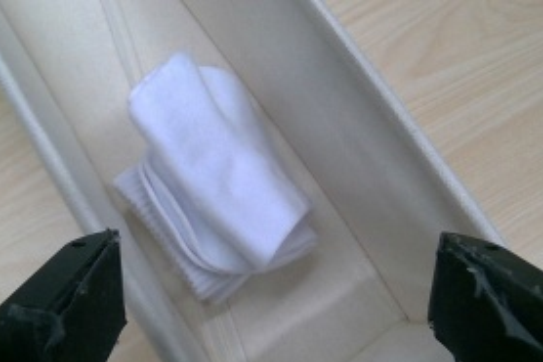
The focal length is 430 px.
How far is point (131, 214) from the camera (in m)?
0.222
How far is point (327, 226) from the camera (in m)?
0.225
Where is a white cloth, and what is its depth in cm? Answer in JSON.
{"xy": [215, 200], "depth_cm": 17.0}
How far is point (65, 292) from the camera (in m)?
0.071
